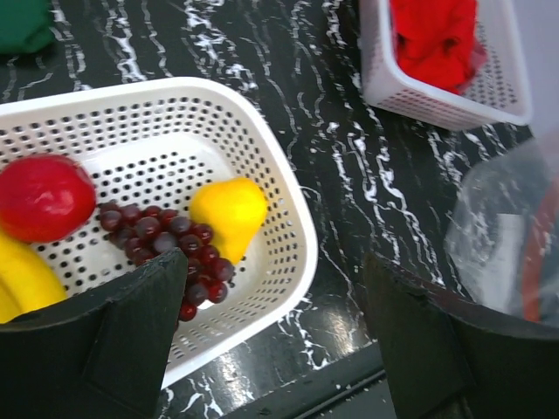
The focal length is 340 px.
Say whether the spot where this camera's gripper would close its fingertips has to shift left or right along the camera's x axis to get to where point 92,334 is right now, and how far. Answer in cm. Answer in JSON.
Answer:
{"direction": "left", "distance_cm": 4.0}

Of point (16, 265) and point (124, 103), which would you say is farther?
point (124, 103)

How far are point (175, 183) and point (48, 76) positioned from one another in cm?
17.4

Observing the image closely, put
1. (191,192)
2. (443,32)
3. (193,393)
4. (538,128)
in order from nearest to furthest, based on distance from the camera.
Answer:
(193,393), (191,192), (443,32), (538,128)

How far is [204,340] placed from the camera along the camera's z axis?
0.940ft

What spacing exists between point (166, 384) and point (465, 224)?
1.550 ft

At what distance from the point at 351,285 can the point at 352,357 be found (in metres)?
0.085

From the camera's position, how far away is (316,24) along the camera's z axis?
0.521 metres

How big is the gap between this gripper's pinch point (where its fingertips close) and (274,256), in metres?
0.218

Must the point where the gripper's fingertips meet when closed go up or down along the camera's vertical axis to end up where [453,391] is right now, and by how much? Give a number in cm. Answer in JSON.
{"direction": "down", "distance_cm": 1.9}

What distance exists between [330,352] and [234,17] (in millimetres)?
454

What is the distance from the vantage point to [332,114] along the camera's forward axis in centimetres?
48.5

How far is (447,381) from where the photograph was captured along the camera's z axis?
7.5 centimetres

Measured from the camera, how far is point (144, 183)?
0.359 metres

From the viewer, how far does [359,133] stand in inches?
19.51

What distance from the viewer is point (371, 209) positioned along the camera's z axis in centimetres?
46.8

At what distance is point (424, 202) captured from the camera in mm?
509

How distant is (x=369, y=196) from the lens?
0.472m

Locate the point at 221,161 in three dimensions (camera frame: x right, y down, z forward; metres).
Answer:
(-0.069, -0.059, 0.394)

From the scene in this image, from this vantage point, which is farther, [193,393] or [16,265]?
[193,393]

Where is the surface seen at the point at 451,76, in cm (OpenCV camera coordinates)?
(24.8, -19.8, 49.0)

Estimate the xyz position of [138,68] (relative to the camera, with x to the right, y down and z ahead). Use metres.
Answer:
(-0.167, -0.169, 0.396)

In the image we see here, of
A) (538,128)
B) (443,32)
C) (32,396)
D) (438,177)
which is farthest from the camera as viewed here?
(538,128)

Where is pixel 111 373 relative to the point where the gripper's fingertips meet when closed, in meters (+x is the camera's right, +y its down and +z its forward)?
(-0.040, 0.020, -0.066)

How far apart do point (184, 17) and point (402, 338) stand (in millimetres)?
474

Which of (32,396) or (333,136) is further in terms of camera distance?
(333,136)

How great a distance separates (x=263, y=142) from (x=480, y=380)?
0.295m
